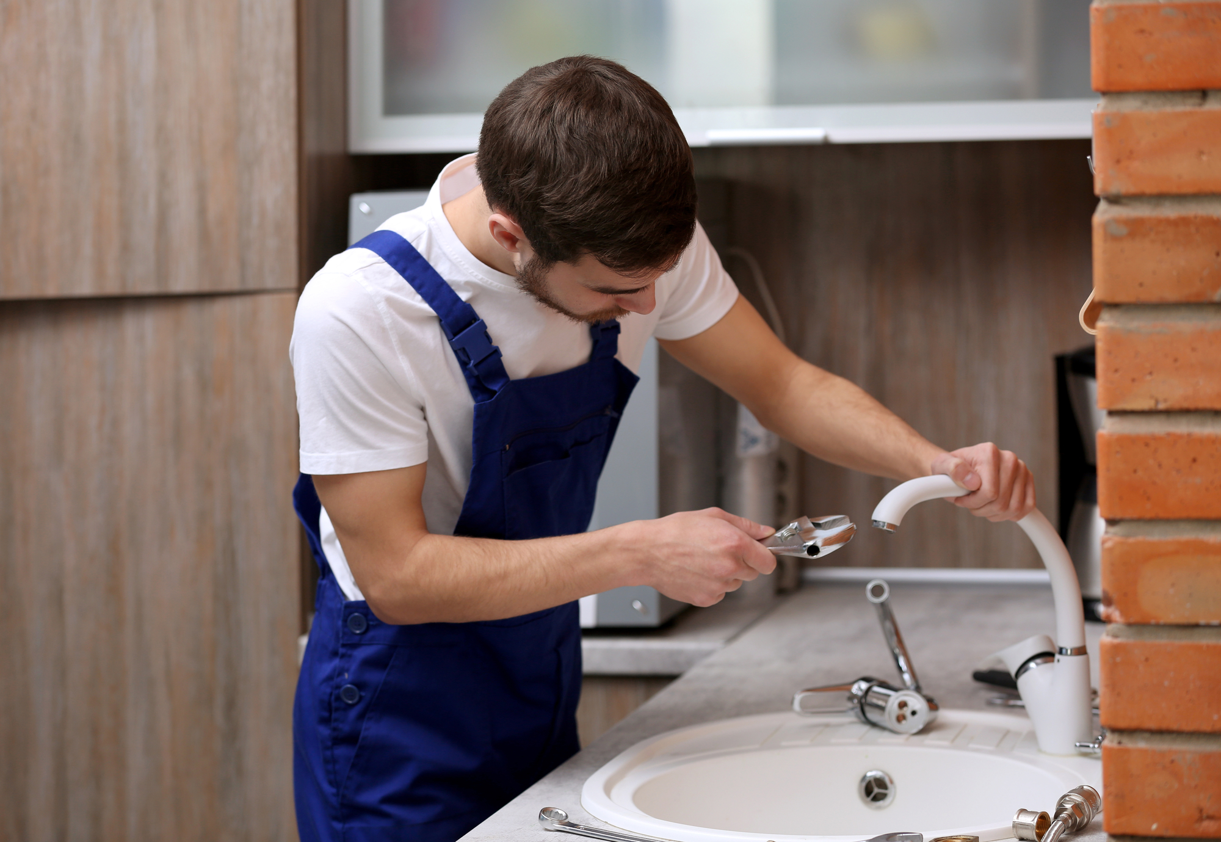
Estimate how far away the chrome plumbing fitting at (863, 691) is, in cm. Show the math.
Edge pixels: (879, 579), (878, 727)
Actual size ≈ 15.1 cm
Size in the image = √((879 − 878)² + (727 − 579)²) = 148 px
Focal length ≈ 3140 px
Depth = focal length × actual size / size in the image = 3140 × 15.1 / 148 = 320.4 cm
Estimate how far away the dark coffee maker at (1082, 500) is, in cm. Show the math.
Edge pixels: (1082, 348), (1085, 617)
Actual size ≈ 39.0 cm
Size in the image = √((1085 − 1082)² + (617 − 348)²) = 269 px
Depth = focal length × actual size / size in the image = 3140 × 39.0 / 269 = 455.2 cm
